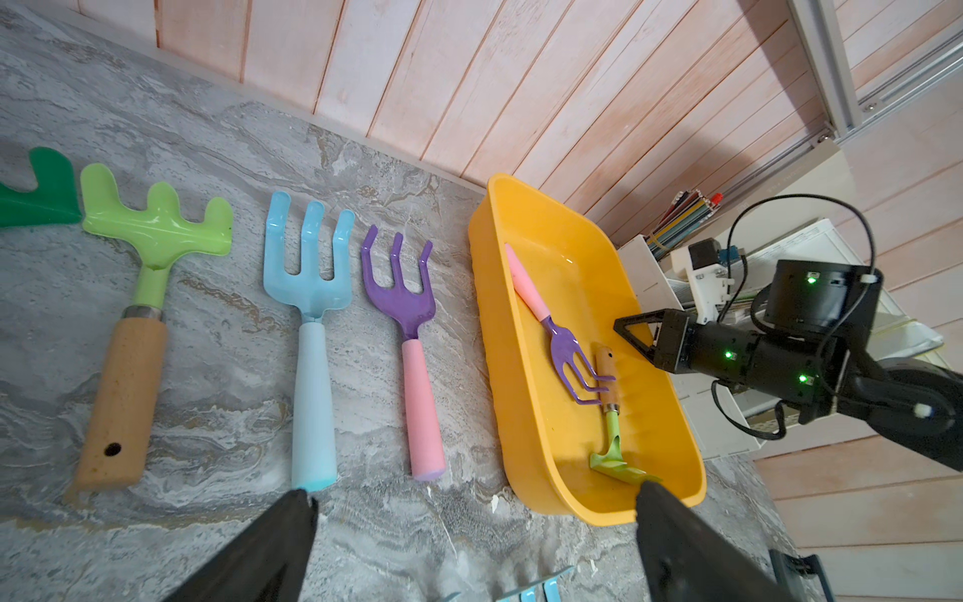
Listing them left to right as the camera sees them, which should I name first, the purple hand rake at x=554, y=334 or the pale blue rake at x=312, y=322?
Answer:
the pale blue rake
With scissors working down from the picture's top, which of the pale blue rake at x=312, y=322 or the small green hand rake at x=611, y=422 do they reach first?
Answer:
the pale blue rake
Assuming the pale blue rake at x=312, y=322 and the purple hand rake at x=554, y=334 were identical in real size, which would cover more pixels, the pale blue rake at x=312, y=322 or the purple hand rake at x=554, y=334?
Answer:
the pale blue rake
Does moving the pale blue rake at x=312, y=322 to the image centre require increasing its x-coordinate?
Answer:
yes
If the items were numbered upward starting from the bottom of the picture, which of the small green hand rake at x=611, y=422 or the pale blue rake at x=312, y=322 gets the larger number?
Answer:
the pale blue rake
